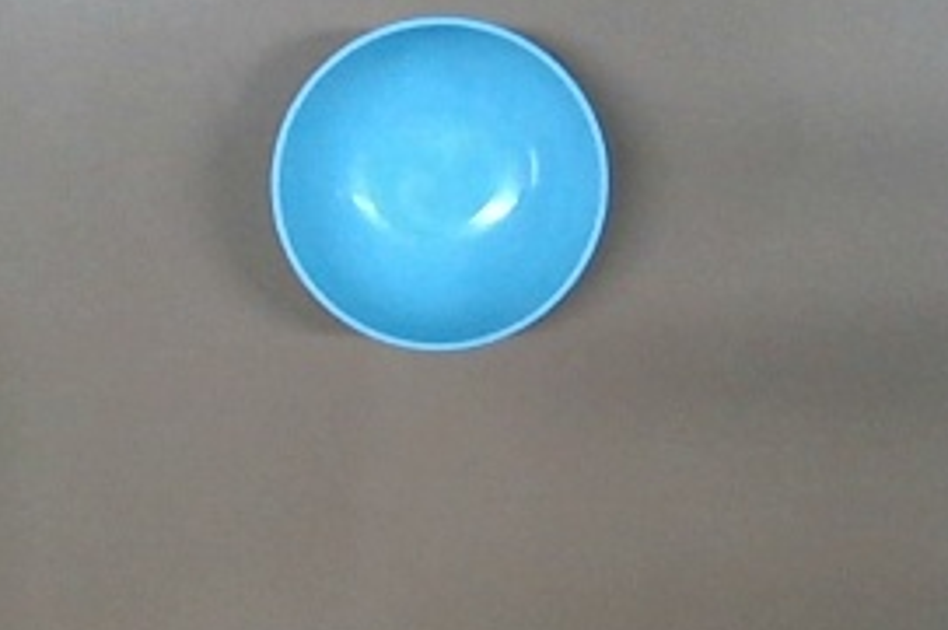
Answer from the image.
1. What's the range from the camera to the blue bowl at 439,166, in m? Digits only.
0.591
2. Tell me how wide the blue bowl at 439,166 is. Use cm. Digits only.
13.5
